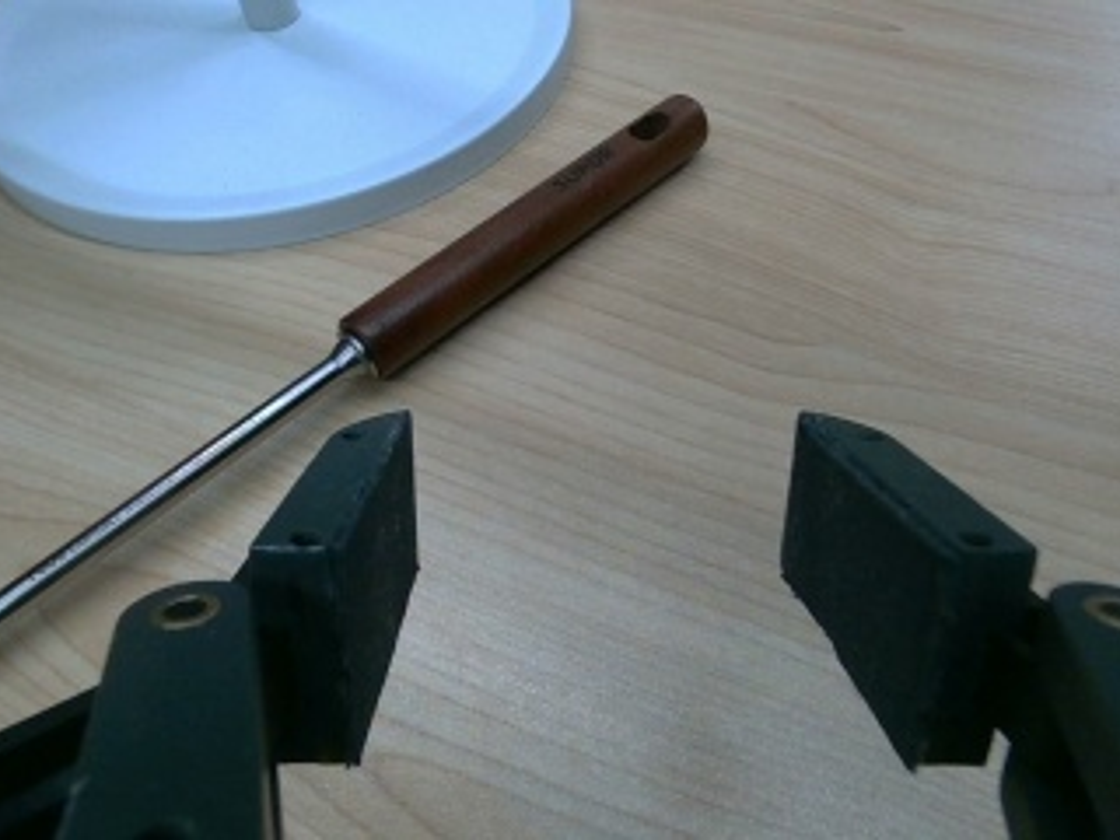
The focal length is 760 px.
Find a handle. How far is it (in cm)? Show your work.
Pixel: (491, 260)
Edges: (511, 204), (549, 259)
Size in the image = sqrt((549 - 511)^2 + (259 - 204)^2) = 67 px
Real size: about 1.7 cm
Depth = focal length * real size / size in the image = 760 * 1.7 / 67 = 19.3 cm
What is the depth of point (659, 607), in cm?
15.5
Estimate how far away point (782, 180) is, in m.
0.224
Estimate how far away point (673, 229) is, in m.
0.214
